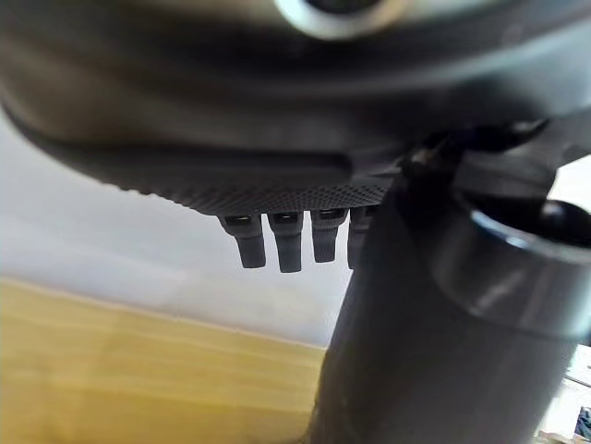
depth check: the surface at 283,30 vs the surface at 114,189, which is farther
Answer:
surface at 114,189
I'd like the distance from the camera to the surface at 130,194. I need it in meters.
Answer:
0.173
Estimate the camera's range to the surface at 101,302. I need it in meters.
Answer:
0.163
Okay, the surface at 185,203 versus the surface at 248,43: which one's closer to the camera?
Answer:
surface at 248,43
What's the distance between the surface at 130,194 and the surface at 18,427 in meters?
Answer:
0.121
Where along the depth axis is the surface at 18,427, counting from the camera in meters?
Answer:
0.112
